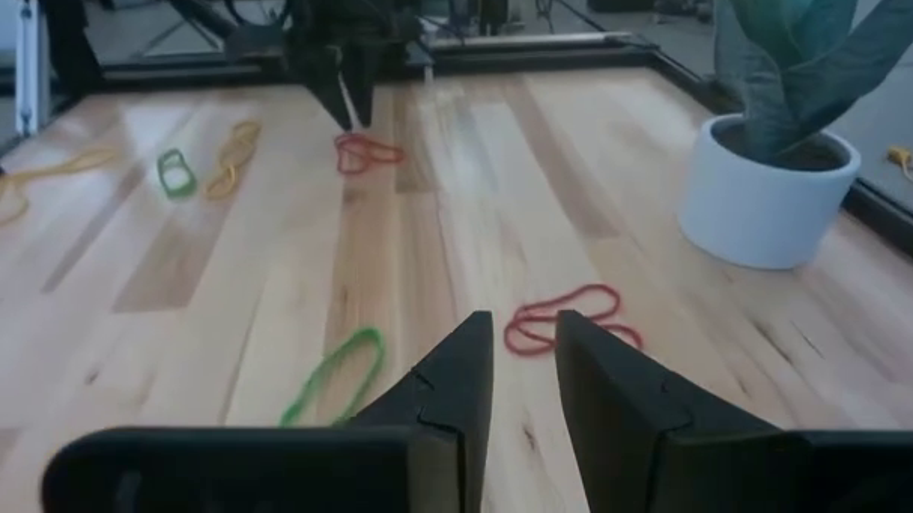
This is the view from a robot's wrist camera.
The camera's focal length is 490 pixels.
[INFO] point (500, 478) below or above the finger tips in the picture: below
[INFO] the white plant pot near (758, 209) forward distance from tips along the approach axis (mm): 205
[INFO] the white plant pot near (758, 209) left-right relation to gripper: right
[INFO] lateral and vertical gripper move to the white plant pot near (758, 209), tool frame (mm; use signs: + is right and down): [169, 32]
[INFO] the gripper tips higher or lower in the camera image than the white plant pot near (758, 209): lower
